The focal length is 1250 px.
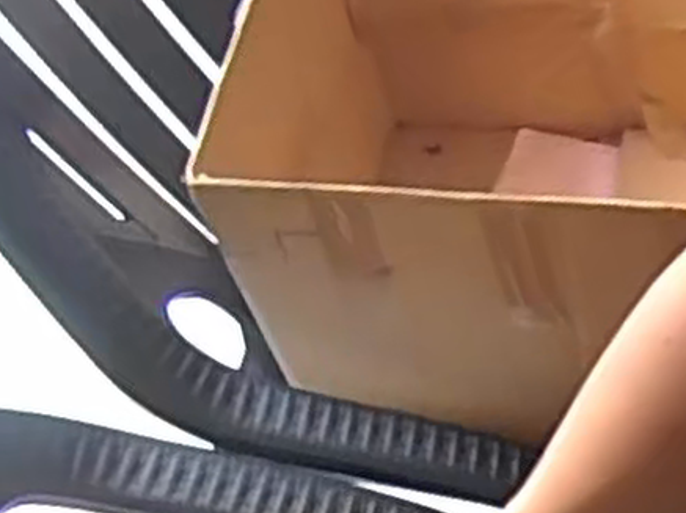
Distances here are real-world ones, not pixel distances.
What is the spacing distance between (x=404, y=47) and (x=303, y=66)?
0.301ft

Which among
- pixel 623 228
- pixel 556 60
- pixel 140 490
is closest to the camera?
pixel 623 228

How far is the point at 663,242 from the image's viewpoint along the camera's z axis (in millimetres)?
791

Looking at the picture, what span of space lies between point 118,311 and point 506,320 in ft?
0.93

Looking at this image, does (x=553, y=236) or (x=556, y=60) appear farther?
(x=556, y=60)

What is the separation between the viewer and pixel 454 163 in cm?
124.6

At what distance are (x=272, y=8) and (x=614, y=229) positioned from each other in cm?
41.5

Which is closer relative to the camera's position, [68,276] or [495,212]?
[495,212]

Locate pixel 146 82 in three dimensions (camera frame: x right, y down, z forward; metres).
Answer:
(-0.156, -0.140, 1.024)

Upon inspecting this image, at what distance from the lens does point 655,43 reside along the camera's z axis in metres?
1.09

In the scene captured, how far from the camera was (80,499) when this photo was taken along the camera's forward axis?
864mm

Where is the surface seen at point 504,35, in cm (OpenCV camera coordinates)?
(14.6, -20.0, 111.9)

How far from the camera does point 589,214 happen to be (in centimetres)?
79.3

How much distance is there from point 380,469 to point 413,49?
16.10 inches

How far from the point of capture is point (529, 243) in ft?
2.73

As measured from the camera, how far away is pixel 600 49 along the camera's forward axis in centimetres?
112.7

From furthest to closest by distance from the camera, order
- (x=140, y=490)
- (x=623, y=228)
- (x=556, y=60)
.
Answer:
1. (x=556, y=60)
2. (x=140, y=490)
3. (x=623, y=228)

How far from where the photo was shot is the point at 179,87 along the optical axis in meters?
1.04

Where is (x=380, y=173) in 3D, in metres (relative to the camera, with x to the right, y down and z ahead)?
(0.039, -0.083, 1.243)

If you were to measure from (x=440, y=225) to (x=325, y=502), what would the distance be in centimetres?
20.6

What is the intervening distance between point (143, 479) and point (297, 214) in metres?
0.21

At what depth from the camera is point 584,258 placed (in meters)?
0.83

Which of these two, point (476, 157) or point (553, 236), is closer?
point (553, 236)
